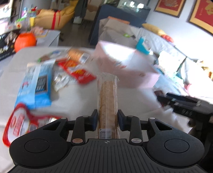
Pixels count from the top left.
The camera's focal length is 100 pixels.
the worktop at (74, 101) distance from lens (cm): 21.7
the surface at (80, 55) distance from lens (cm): 31.6
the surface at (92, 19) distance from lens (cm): 241.3
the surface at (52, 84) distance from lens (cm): 22.7
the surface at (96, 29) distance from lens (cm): 169.3
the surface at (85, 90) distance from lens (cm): 25.2
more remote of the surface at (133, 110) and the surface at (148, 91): surface at (148, 91)
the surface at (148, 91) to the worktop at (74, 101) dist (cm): 25.8
